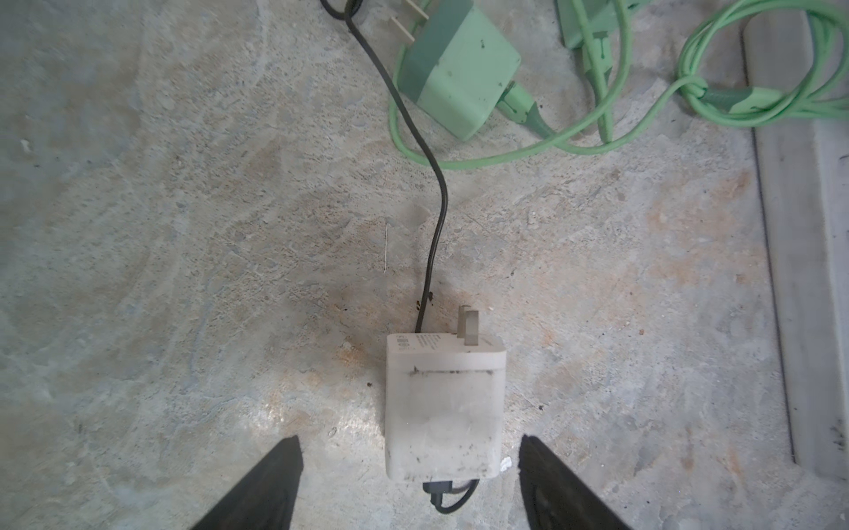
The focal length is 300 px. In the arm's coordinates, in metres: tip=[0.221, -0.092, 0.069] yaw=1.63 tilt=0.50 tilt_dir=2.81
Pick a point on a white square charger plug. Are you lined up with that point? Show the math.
White square charger plug: pixel (443, 403)
Spot straight below the gripper: (392, 408)
Error right in the image ≈ 0.022 m
Error up in the image ≈ 0.002 m
Image right, in the arm's axes = (cos(yaw), sin(yaw)) = (cos(1.63), sin(1.63)) = (-0.059, 0.998)
Image up, in the arm's axes = (-sin(yaw), cos(yaw)) = (-0.998, -0.059)
Move = error right · image right + error up · image up = 0.022 · (-0.059, 0.998) + 0.002 · (-0.998, -0.059) = (-0.003, 0.022) m
New position = tip + move = (0.221, -0.092) + (-0.003, 0.022) = (0.218, -0.070) m
Distance to move = √((-0.003)² + 0.022²) = 0.022 m
Lined up (within 0.02 m)? 0.022 ≥ 0.02, so no
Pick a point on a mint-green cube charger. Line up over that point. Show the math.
Mint-green cube charger: pixel (459, 73)
Spot straight below the gripper: (392, 408)
Error right in the image ≈ 0.031 m
Error up in the image ≈ 0.138 m
Image right, in the arm's axes = (cos(yaw), sin(yaw)) = (cos(1.63), sin(1.63)) = (-0.059, 0.998)
Image up, in the arm's axes = (-sin(yaw), cos(yaw)) = (-0.998, -0.059)
Move = error right · image right + error up · image up = 0.031 · (-0.059, 0.998) + 0.138 · (-0.998, -0.059) = (-0.140, 0.023) m
New position = tip + move = (0.221, -0.092) + (-0.140, 0.023) = (0.081, -0.069) m
Distance to move = √((-0.140)² + 0.023²) = 0.142 m
Lined up to begin with (within 0.02 m)? 0.142 ≥ 0.02, so no
